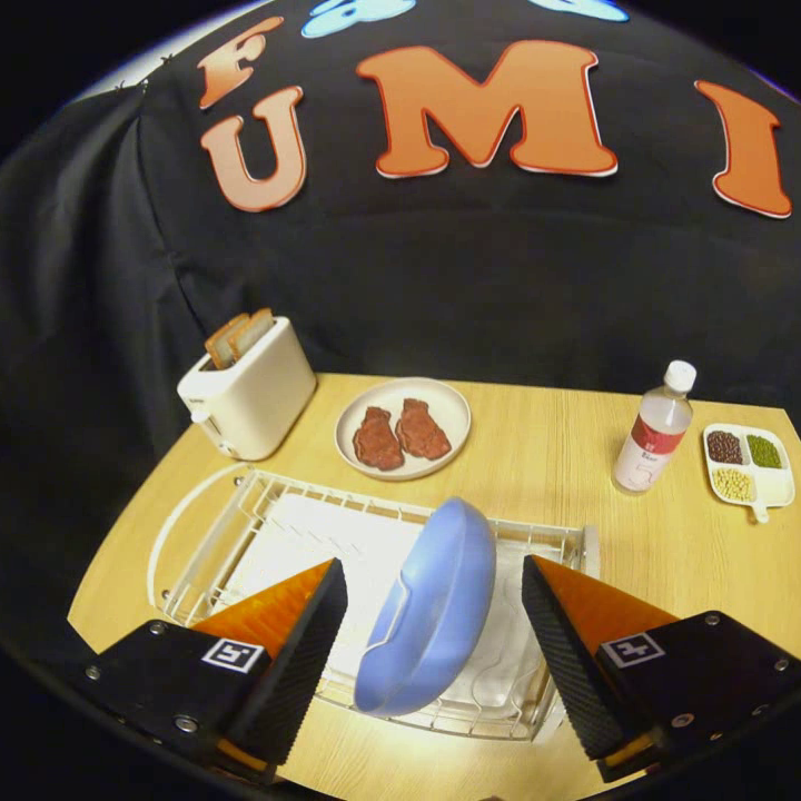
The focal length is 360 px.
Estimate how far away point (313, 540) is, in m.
0.391
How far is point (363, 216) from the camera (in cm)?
48.6
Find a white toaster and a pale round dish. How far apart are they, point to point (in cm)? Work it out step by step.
White toaster: pixel (250, 403), depth ≈ 46.0 cm
Pale round dish: pixel (396, 396), depth ≈ 57.5 cm
Offset in the image plane ≈ 19.4 cm
Depth offset = 57.5 - 46.0 = 11.5 cm
Distance = √(offset in the image plane² + depth offset²) = √(19.4² + 11.5²) = 22.6 cm
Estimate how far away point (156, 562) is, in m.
0.387
